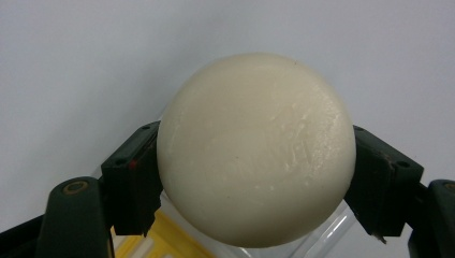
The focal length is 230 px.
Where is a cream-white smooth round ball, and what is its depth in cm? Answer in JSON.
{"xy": [257, 142], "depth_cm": 6.8}
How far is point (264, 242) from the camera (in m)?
0.07
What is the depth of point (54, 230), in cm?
5.1
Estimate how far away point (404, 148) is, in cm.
15.8
